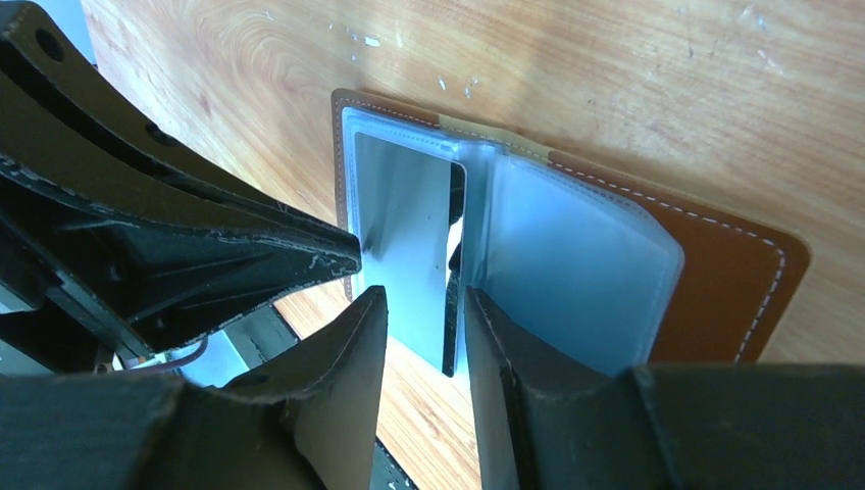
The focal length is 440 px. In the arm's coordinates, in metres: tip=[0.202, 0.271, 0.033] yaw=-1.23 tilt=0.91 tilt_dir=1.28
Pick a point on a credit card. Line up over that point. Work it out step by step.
Credit card: at (454, 286)
Going straight down, the gripper lands at: (438, 282)
Error right in the picture: about 0.007 m
Error up in the picture: about 0.001 m
Picture right, in the arm's axes = (cos(yaw), sin(yaw)) = (cos(-1.23), sin(-1.23)) = (0.334, -0.942)
Picture up, in the arm's axes = (-sin(yaw), cos(yaw)) = (0.942, 0.334)
Move = error right * picture right + error up * picture up = 0.007 * (0.334, -0.942) + 0.001 * (0.942, 0.334) = (0.003, -0.006) m
Goal = tip + move = (0.202, 0.271) + (0.003, -0.006) = (0.205, 0.265) m
Length of the move = sqrt(0.003^2 + (-0.006)^2) = 0.007 m
Lined up already (within 0.02 m)? 0.007 < 0.02, so yes
